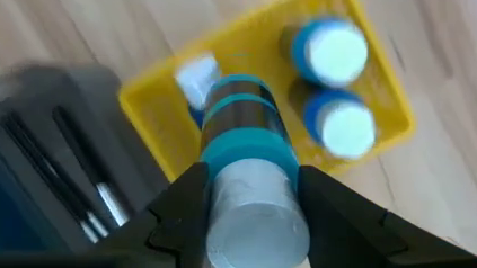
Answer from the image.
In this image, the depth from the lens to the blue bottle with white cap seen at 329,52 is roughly 6.8 inches.
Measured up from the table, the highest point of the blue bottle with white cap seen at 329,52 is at 4.0 inches.
